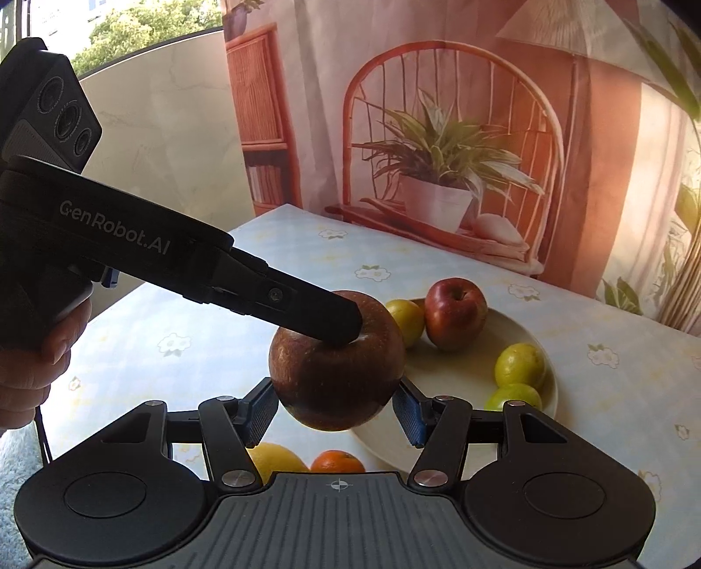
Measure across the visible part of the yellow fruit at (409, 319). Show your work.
Physical span ≈ 3.9 cm
Edges: (400, 299), (418, 338)
Span in the image = √((418 - 400)² + (338 - 299)²) = 43 px
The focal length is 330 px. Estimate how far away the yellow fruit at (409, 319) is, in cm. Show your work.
Distance from the camera = focal length × physical span / span in the image = 330 × 3.9 / 43 = 29.9 cm
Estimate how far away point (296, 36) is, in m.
0.471
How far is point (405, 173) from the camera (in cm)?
54.4
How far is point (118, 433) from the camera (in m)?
0.065
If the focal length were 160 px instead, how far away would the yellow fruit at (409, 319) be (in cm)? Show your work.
Distance from the camera = focal length × physical span / span in the image = 160 × 3.9 / 43 = 14.5 cm
